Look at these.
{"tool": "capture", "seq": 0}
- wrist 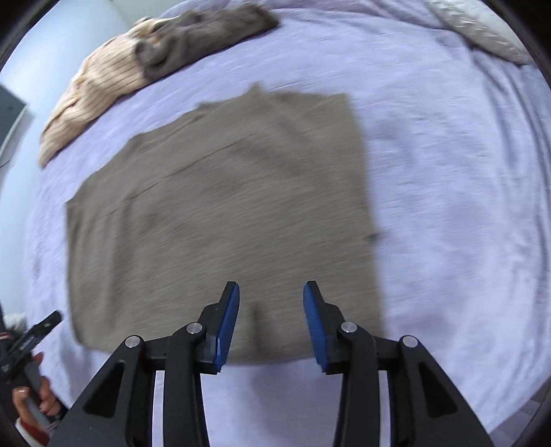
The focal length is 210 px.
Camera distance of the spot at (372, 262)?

about 14.6 centimetres

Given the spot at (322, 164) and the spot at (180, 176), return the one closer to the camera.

the spot at (322, 164)

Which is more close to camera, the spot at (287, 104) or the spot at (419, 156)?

the spot at (419, 156)

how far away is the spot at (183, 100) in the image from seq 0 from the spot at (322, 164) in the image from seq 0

about 25.0 centimetres

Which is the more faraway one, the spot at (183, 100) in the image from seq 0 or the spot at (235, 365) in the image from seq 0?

the spot at (183, 100) in the image from seq 0

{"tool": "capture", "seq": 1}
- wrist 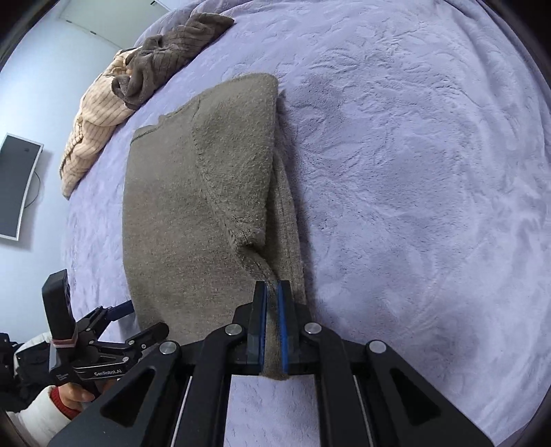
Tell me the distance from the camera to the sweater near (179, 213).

about 17.0 centimetres

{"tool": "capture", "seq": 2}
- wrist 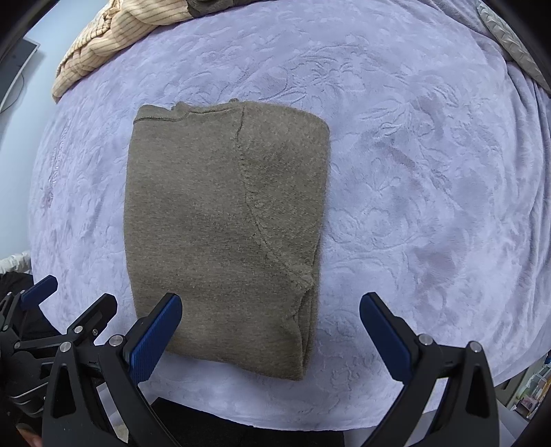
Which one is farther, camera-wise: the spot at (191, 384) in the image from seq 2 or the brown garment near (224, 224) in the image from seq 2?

the spot at (191, 384) in the image from seq 2

